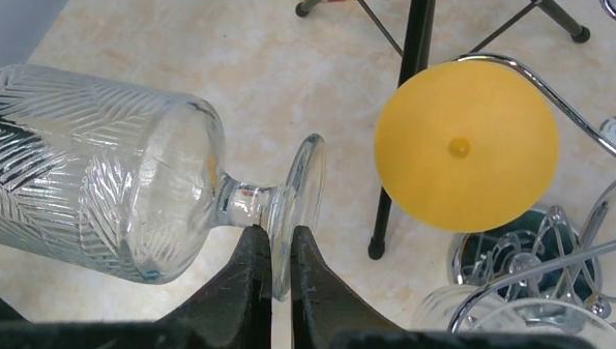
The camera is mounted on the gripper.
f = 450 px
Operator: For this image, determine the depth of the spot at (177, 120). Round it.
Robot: The camera is 14 cm from the spot at (177, 120).
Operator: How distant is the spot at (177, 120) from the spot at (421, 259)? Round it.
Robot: I'd say 42 cm.
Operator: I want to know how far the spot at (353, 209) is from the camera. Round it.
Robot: Looks like 54 cm.
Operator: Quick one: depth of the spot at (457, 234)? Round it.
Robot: Close to 51 cm.
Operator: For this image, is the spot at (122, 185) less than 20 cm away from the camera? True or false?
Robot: true
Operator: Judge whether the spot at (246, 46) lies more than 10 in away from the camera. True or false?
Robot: true
